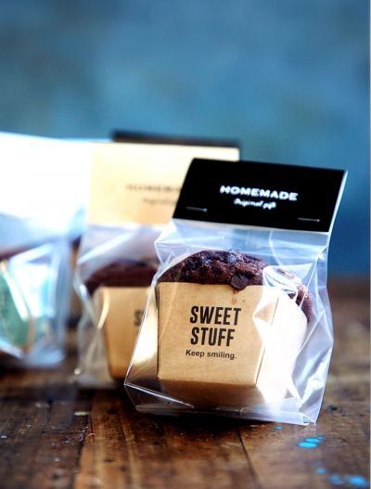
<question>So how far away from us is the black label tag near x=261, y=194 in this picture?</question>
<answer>Approximately 596 mm</answer>
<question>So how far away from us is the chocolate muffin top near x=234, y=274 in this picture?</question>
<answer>Approximately 551 mm</answer>
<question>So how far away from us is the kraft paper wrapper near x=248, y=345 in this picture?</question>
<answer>Approximately 547 mm</answer>
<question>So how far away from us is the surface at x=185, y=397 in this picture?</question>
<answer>Approximately 565 mm</answer>
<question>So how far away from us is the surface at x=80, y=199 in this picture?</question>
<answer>Approximately 738 mm</answer>
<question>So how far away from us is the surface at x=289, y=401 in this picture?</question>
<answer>Approximately 565 mm</answer>
